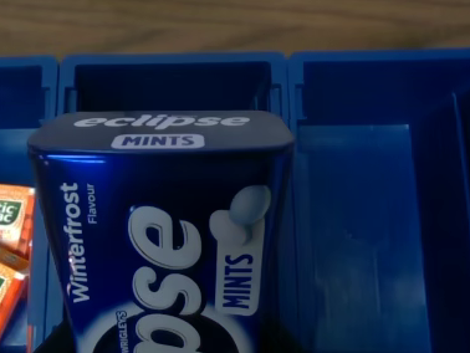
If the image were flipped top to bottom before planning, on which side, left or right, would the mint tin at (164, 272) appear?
left
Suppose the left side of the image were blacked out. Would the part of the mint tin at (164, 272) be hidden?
yes
